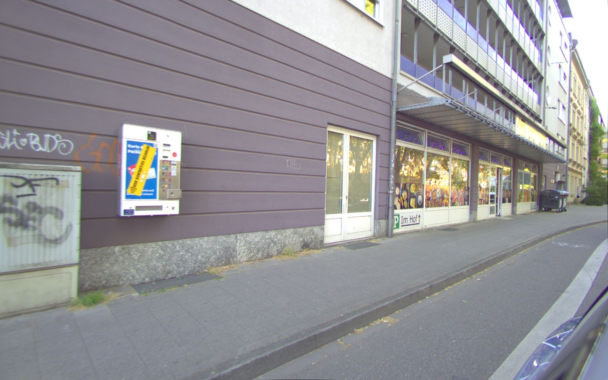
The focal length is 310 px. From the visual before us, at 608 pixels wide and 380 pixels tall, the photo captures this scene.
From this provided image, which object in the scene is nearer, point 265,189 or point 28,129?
point 28,129

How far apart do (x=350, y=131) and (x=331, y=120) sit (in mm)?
766

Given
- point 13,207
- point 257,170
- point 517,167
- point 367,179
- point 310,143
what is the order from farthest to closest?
point 517,167, point 367,179, point 310,143, point 257,170, point 13,207

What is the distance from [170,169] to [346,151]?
13.3 ft

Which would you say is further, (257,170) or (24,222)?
(257,170)

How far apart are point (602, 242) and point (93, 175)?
12.7m

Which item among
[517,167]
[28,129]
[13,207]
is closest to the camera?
[13,207]

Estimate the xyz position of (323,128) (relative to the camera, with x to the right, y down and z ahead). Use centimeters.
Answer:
(47, -110, 624)

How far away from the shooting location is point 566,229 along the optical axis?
466 inches

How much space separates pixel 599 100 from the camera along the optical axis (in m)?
46.2

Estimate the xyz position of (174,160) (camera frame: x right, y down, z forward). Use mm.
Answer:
(-1580, -310, 3957)

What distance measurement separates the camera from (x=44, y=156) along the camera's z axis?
3.31m

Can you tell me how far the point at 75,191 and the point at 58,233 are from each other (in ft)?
1.40

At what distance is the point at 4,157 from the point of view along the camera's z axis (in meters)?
3.09

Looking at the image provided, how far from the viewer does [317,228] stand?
6192mm

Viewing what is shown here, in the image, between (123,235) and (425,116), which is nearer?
(123,235)

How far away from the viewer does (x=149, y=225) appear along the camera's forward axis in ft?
13.2

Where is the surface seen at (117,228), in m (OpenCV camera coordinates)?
(-2.21, 0.49, 3.80)

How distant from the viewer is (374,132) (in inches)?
301

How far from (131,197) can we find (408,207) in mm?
7287

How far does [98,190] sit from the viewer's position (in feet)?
12.0

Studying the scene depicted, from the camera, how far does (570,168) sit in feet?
96.0

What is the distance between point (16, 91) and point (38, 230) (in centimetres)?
137
